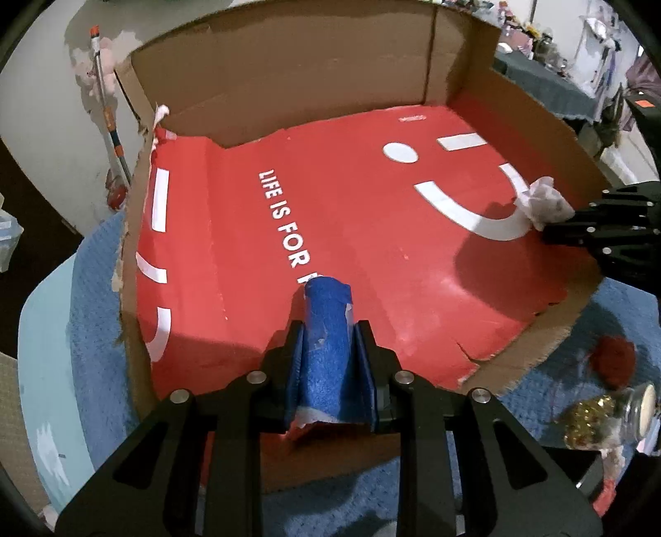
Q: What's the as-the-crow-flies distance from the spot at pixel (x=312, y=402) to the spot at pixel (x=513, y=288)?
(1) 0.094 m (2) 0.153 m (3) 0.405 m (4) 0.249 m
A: (2)
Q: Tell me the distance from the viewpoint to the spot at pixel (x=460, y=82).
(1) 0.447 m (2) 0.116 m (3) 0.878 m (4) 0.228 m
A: (4)
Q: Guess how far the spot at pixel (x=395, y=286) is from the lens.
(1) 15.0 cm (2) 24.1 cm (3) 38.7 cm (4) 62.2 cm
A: (1)
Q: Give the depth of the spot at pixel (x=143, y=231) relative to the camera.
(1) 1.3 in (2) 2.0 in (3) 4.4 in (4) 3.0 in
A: (3)
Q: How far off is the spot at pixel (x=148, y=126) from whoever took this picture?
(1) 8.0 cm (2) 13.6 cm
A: (2)
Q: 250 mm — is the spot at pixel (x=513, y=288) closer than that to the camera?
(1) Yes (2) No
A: (1)
